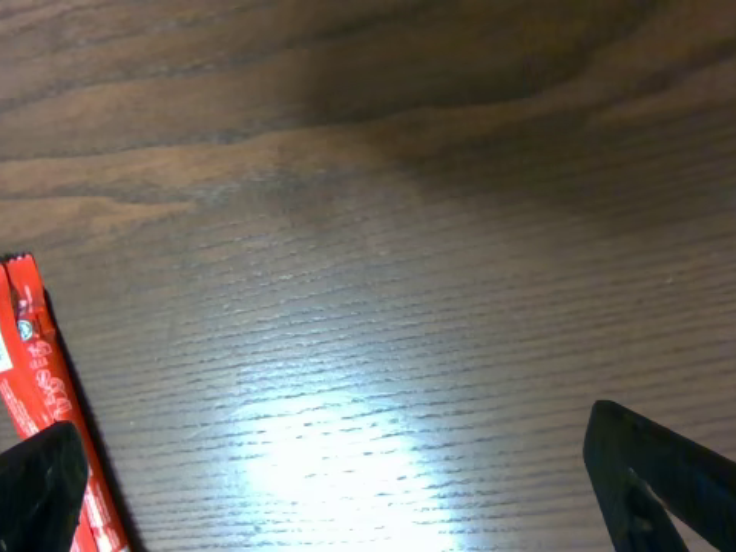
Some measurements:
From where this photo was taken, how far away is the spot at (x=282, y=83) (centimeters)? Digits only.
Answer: 17.2
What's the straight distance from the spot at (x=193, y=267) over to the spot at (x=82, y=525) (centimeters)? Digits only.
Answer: 11.5
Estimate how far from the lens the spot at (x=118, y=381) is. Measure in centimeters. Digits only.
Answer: 18.9
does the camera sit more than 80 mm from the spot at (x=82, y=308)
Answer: yes
